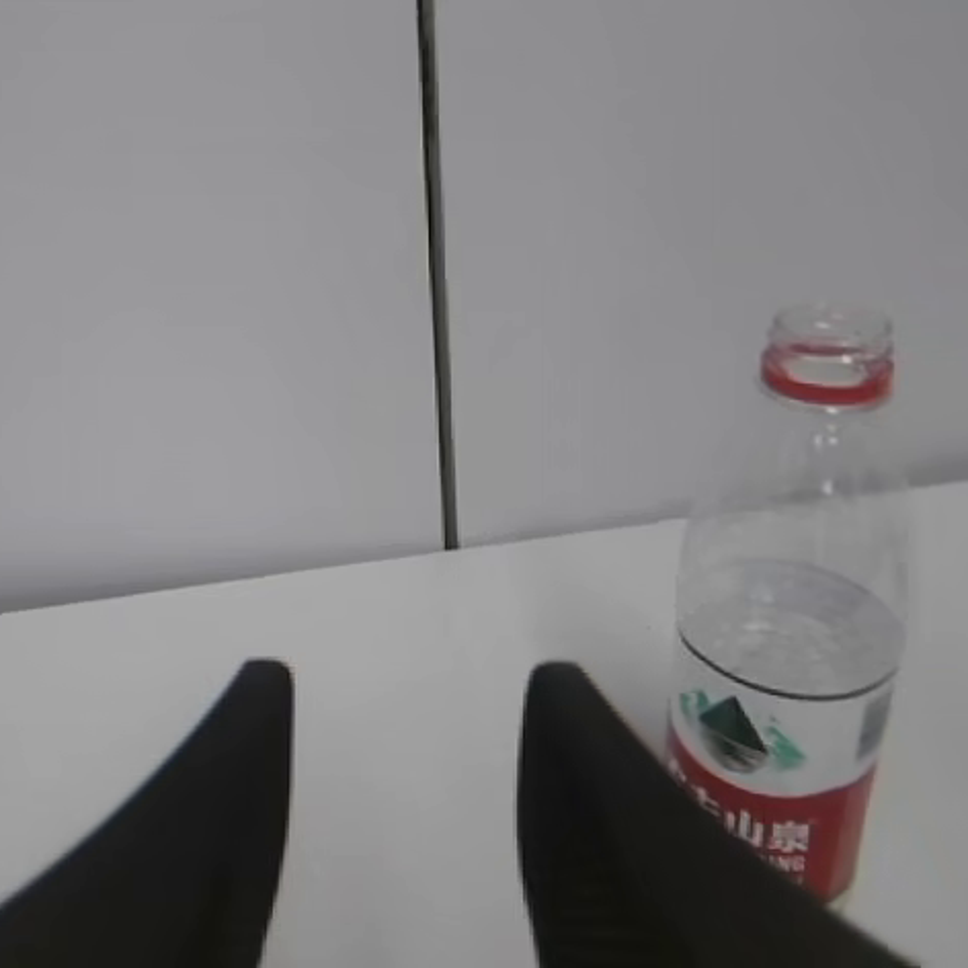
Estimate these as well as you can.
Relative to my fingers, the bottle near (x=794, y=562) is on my right.
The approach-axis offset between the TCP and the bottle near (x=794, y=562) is 138 mm.
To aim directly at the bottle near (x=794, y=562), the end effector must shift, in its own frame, down.
